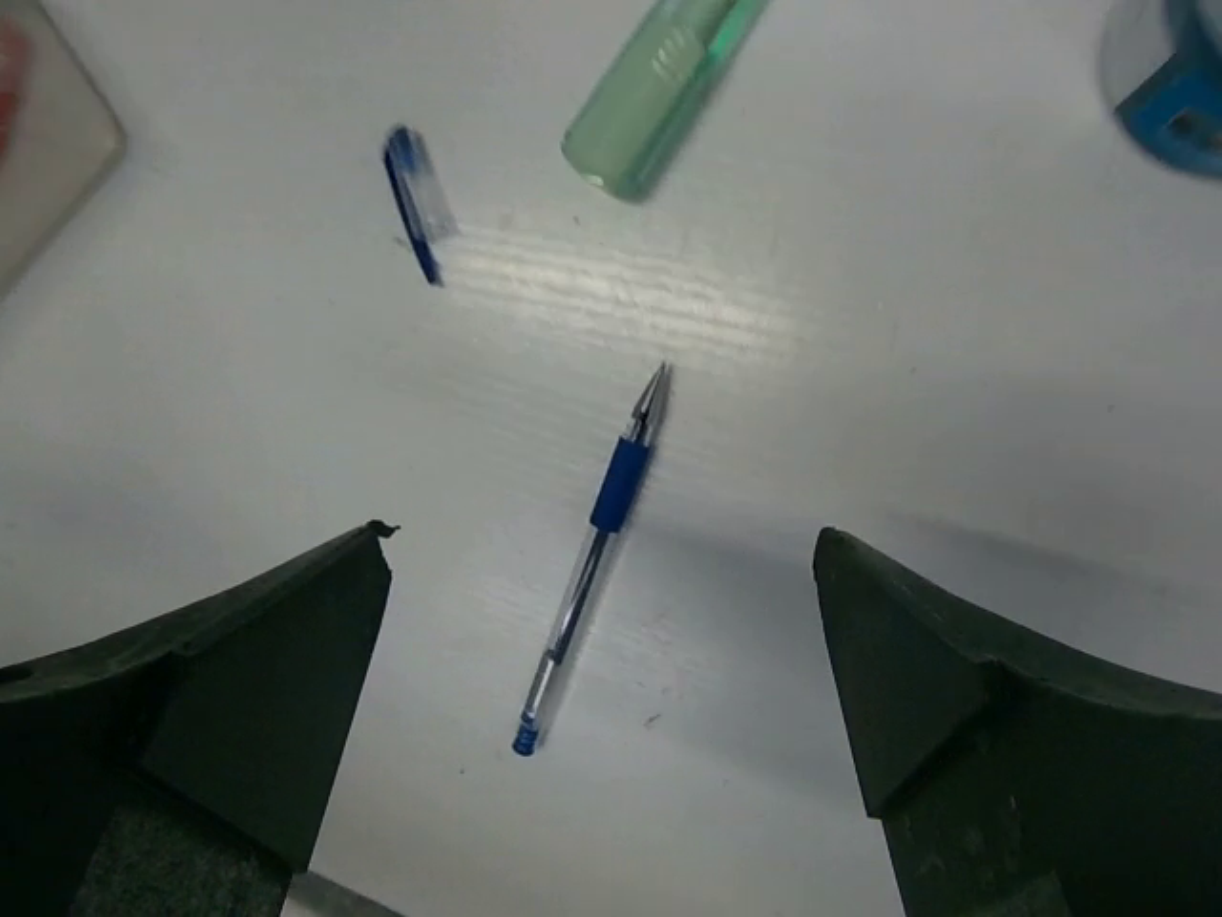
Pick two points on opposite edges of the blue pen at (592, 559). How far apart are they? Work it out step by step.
Physical size ≈ 13.7 cm
Endpoints: (519, 752), (666, 365)
Size in the image = sqrt((666 - 519)^2 + (752 - 365)^2) = 414 px
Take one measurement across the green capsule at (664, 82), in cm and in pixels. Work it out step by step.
Physical size ≈ 2.9 cm
Endpoints: (619, 53), (704, 108)
Size in the image = sqrt((704 - 619)^2 + (108 - 53)^2) = 101 px
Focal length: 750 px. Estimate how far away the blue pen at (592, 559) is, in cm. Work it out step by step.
Distance = focal length * physical size / size in the image = 750 * 13.7 / 414 = 24.8 cm
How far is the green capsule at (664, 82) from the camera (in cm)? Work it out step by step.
Distance = focal length * physical size / size in the image = 750 * 2.9 / 101 = 21.5 cm
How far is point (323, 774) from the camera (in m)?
0.120
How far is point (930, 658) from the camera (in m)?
0.093
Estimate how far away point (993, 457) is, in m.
0.208
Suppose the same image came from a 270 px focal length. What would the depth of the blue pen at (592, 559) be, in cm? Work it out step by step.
Distance = focal length * physical size / size in the image = 270 * 13.7 / 414 = 8.9 cm
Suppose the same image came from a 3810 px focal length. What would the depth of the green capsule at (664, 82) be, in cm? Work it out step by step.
Distance = focal length * physical size / size in the image = 3810 * 2.9 / 101 = 109.4 cm
